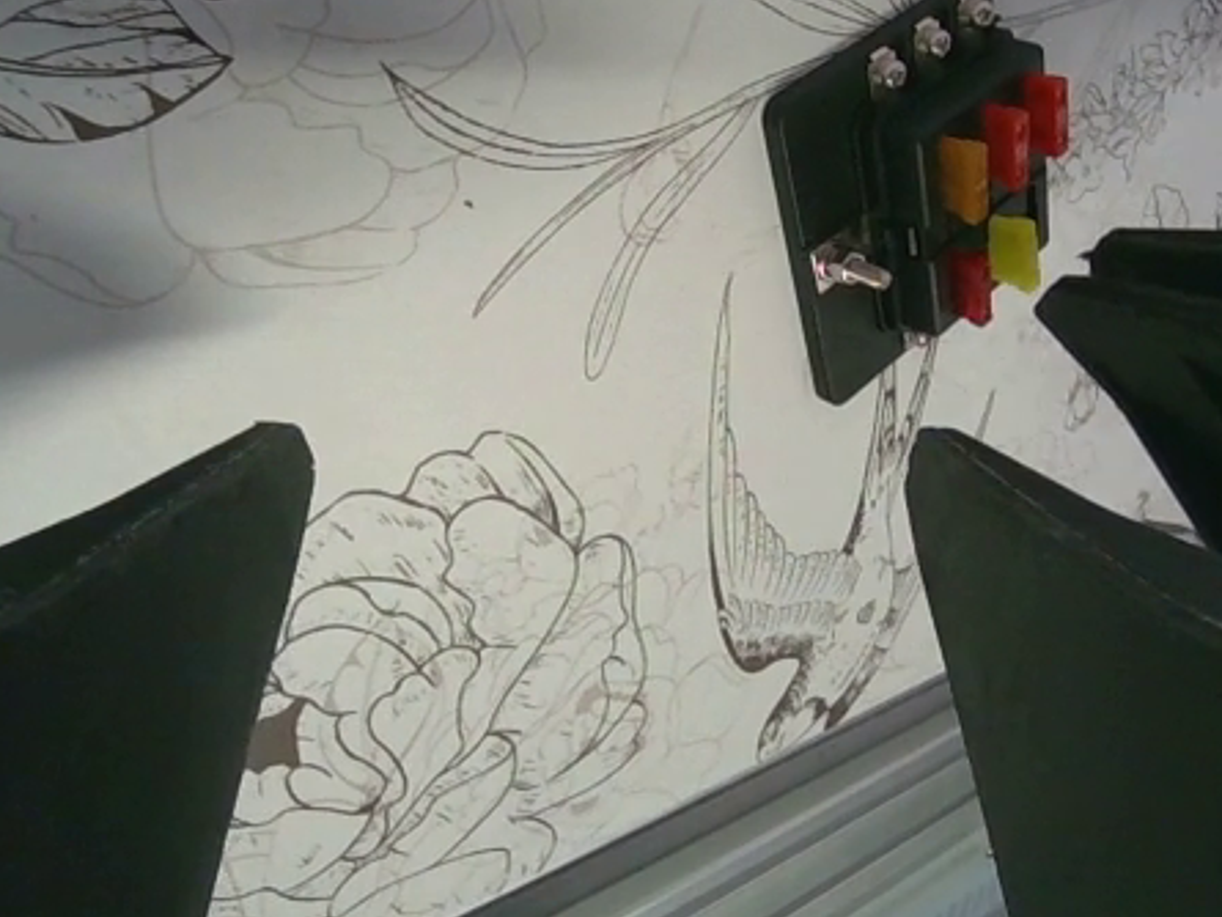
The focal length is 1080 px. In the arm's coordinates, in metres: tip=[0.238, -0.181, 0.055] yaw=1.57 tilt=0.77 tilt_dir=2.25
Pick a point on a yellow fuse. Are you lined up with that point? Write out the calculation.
Yellow fuse: pixel (1011, 231)
Where the gripper would land, going straight down: (397, 322)
Error right in the picture ~ 0.140 m
Error up in the picture ~ -0.006 m (measured in the arm's xy plane; from this camera angle, the point appears above the landing spot)
Picture right, in the arm's axes = (cos(yaw), sin(yaw)) = (cos(1.57), sin(1.57)) = (0.001, 1.000)
Picture up, in the arm's axes = (-sin(yaw), cos(yaw)) = (-1.000, 0.001)
Move = error right * picture right + error up * picture up = 0.140 * (0.001, 1.000) + (-0.006) * (-1.000, 0.001) = (0.006, 0.140) m
New position = tip + move = (0.238, -0.181) + (0.006, 0.140) = (0.244, -0.041) m
Distance to move = sqrt(0.006**2 + 0.140**2) = 0.140 m
Lined up (within 0.02 m)? 0.140 >= 0.02, so no
